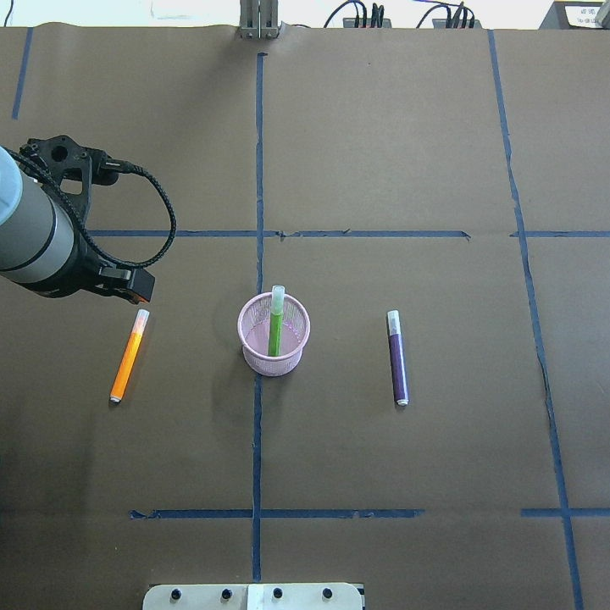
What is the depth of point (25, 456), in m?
0.781
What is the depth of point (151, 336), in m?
0.834
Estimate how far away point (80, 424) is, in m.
0.793
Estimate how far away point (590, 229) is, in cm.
90.1
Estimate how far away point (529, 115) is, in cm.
97.7
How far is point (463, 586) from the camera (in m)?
0.731
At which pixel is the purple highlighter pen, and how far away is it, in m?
(394, 318), 0.852 m
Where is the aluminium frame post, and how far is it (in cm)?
(258, 19), 99.2 cm
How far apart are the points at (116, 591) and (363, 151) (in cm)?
72.1
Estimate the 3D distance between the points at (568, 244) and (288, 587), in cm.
63.4
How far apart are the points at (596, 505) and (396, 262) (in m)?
0.416
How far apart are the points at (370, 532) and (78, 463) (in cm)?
38.7
